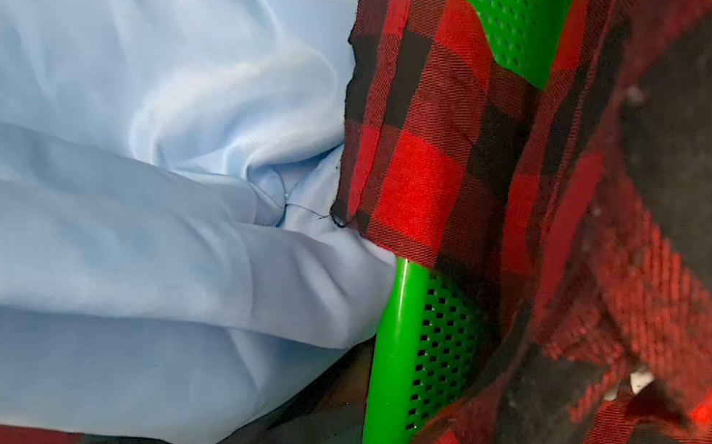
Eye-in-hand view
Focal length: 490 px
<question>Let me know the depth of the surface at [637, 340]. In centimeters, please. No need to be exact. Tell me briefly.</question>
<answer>5 cm, roughly.</answer>
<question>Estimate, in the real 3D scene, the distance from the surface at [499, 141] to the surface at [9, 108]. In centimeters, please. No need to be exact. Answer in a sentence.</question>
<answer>That's roughly 19 cm.</answer>
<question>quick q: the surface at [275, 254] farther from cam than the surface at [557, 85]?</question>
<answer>No</answer>
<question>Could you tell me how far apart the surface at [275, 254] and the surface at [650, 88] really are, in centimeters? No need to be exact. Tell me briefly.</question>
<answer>Just about 13 cm.</answer>
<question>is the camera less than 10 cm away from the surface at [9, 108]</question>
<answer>No</answer>
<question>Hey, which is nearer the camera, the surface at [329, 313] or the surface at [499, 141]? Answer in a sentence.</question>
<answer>The surface at [329, 313] is closer to the camera.</answer>
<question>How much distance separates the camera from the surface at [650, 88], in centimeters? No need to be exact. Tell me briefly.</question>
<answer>Estimated at 5 cm.</answer>
